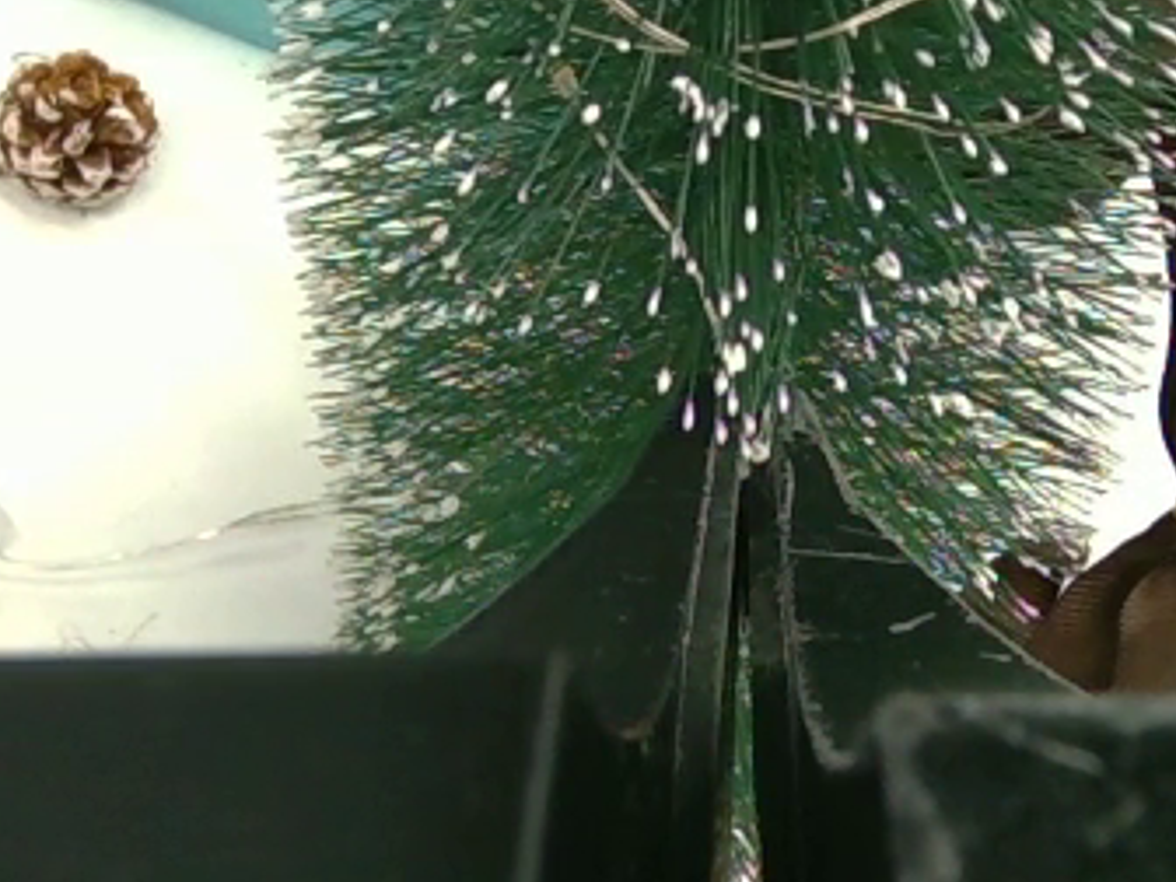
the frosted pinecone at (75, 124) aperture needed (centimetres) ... 4.2
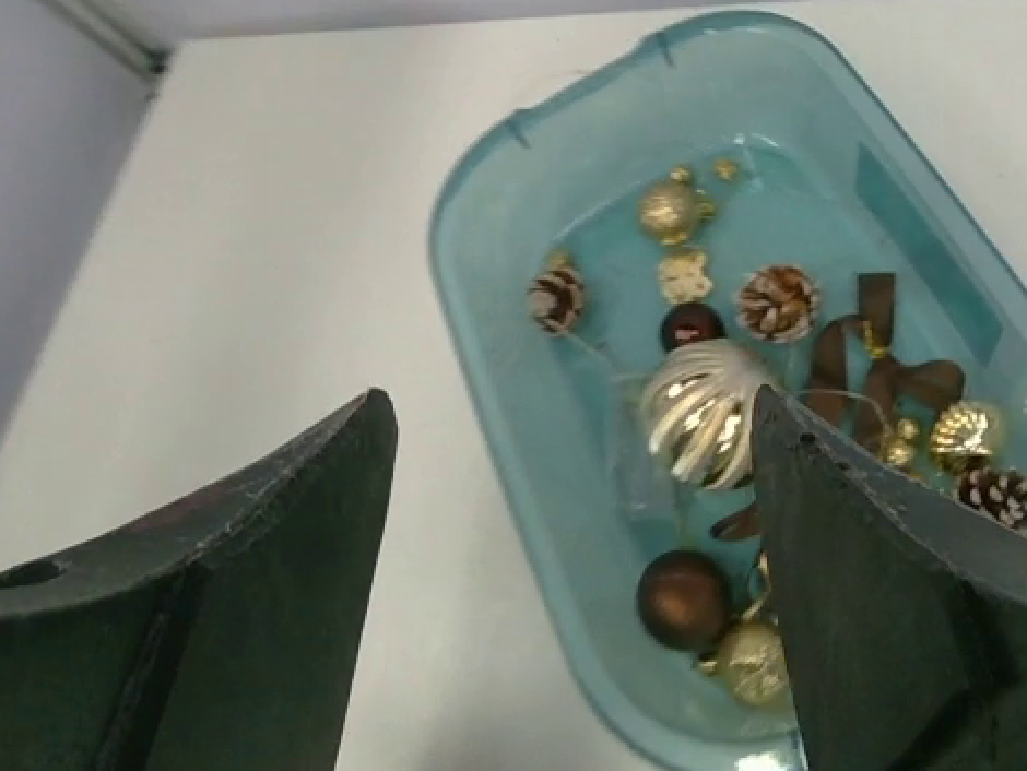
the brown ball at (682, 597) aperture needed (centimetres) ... 4.8
